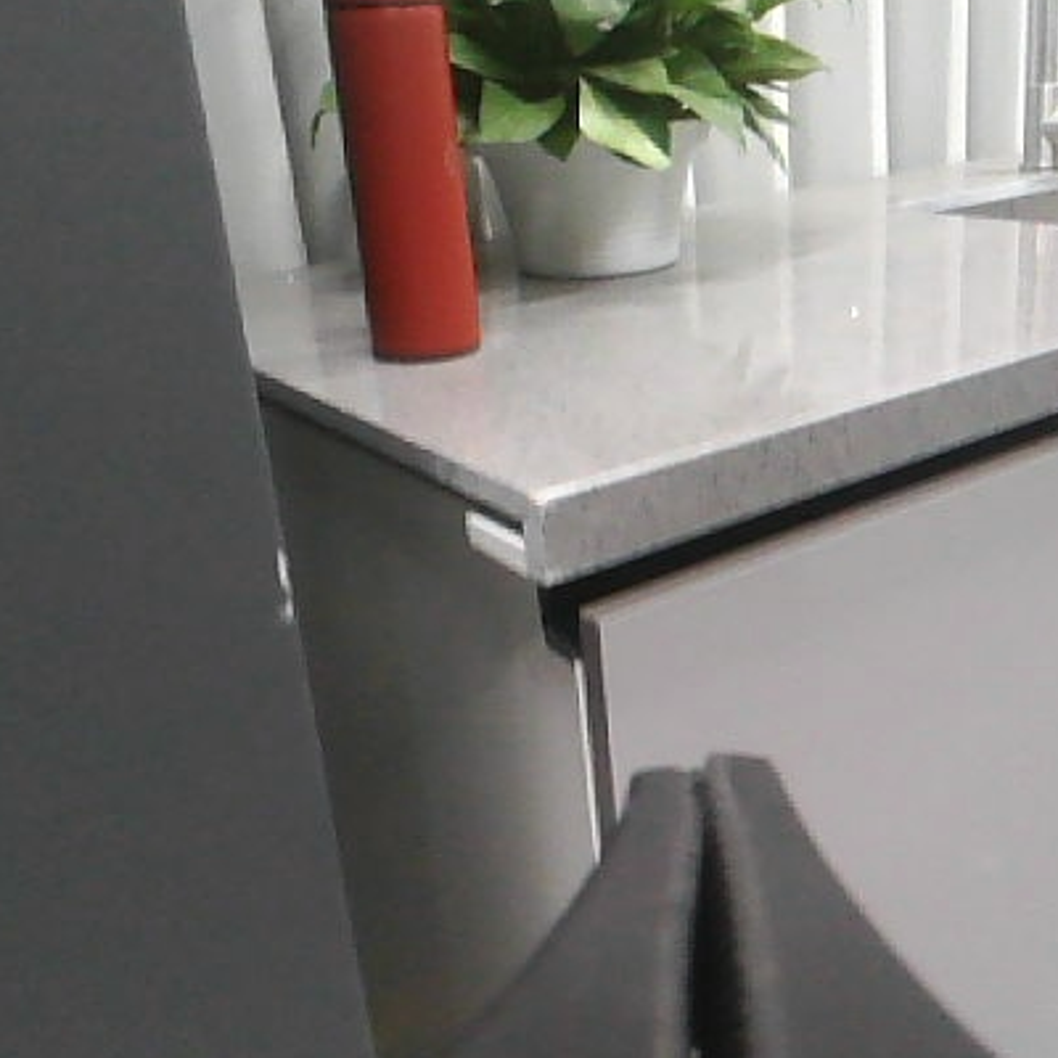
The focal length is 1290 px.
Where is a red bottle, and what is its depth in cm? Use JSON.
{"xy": [398, 152], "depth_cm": 76.5}
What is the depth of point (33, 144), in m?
0.41
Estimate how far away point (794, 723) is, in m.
0.72
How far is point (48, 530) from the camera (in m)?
0.44
